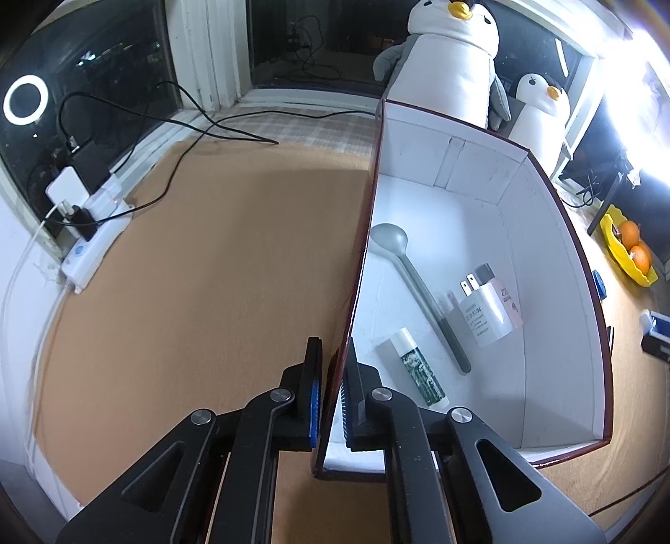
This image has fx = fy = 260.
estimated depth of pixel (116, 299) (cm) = 20
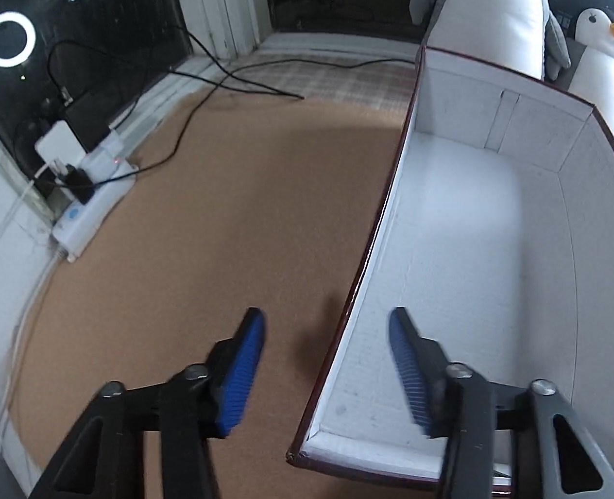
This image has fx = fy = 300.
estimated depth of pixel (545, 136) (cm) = 22
